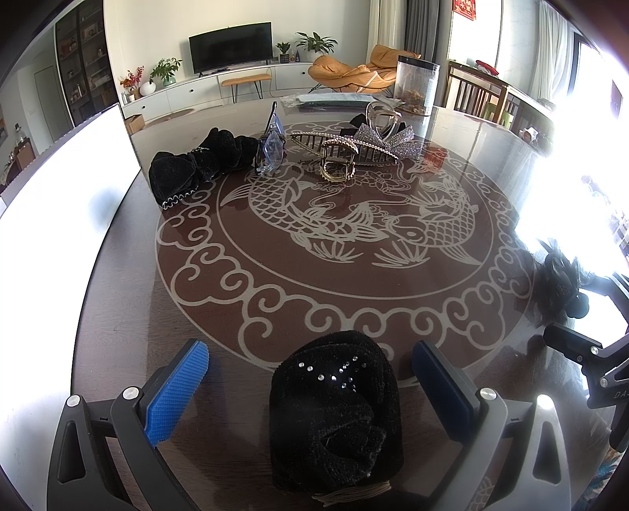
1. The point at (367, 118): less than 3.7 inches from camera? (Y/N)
N.
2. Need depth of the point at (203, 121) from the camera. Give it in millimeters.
It's 335 millimeters away.
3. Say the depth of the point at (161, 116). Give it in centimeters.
197.5 centimeters, roughly.
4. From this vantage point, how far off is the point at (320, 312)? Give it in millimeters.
130 millimeters.
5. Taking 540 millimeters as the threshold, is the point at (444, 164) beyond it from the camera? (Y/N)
N.
